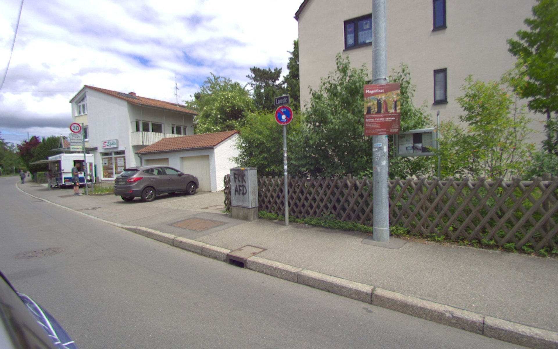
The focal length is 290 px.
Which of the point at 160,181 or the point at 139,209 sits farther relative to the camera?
the point at 160,181

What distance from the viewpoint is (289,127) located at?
26.1 ft

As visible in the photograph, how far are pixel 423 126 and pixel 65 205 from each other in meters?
15.8

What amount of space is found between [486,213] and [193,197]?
1279 centimetres

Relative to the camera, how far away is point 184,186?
15530mm

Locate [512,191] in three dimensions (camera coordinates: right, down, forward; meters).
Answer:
(3.40, 0.26, 4.15)

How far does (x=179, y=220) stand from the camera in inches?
329

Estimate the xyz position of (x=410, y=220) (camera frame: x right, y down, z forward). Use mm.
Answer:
(2401, 811, 5130)

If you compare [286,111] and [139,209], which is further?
[139,209]

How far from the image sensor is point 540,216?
480 centimetres

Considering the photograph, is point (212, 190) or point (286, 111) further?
point (212, 190)

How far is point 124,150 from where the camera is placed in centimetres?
2769

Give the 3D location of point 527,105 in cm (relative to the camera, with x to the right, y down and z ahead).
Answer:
(400, -105, 459)

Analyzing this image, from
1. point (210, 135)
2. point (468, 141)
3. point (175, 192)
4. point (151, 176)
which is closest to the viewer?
point (468, 141)

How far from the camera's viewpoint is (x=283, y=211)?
291 inches

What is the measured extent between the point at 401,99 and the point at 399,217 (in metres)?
2.00

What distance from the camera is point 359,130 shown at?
5853mm

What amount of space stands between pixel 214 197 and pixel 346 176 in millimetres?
9684

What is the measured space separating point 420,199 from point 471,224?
3.52 ft

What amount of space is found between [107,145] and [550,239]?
3233 cm

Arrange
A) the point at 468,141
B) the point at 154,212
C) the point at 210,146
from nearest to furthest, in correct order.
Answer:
the point at 468,141, the point at 154,212, the point at 210,146

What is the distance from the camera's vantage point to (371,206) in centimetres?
552

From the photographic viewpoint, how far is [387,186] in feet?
16.1
